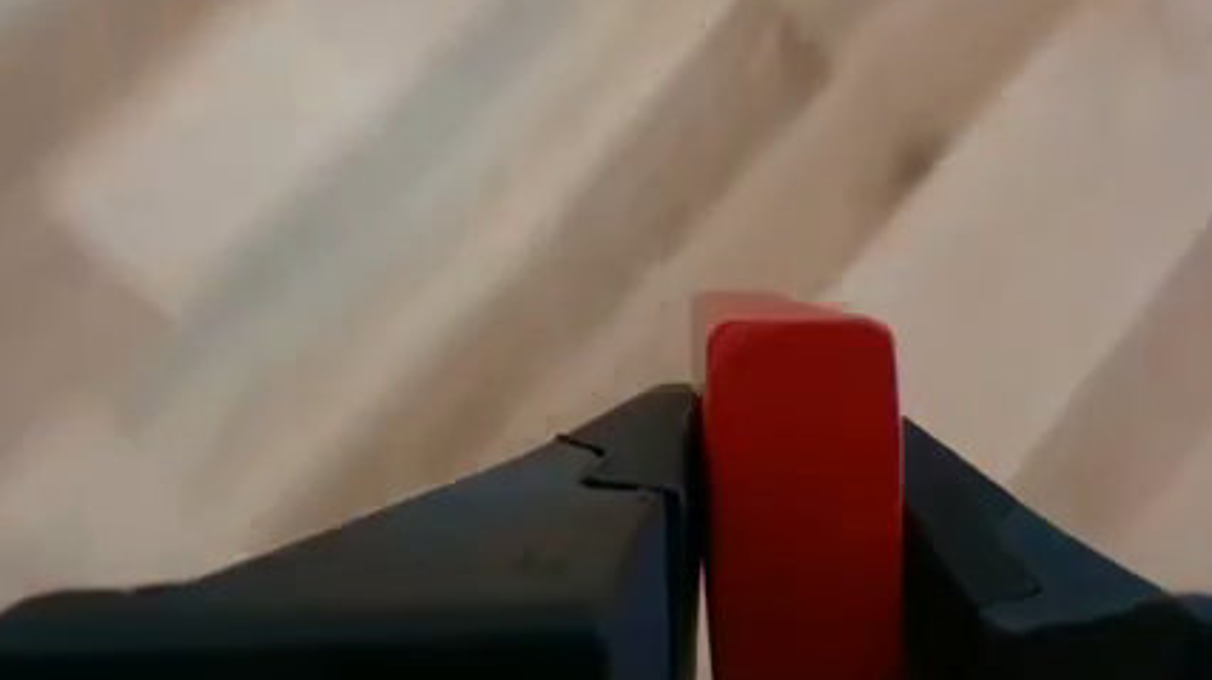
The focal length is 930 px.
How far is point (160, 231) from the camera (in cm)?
24.3
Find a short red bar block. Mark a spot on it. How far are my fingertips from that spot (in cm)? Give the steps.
Where the fingertips would meet: pixel (755, 438), depth ~ 11.0 cm
Short red bar block: pixel (795, 368), depth ~ 7.6 cm
Forward = object depth - fingertip depth = 7.6 - 11.0 = -3.4 cm
Right of the fingertips ~ 0.0 cm
Down from the fingertips ~ -1.2 cm
Distance = sqrt(forward**2 + right**2 + down**2) = sqrt((-3.4)**2 + 0.0**2 + (-1.2)**2) = 3.6 cm
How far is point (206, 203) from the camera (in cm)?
24.5
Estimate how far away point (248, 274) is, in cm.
24.7
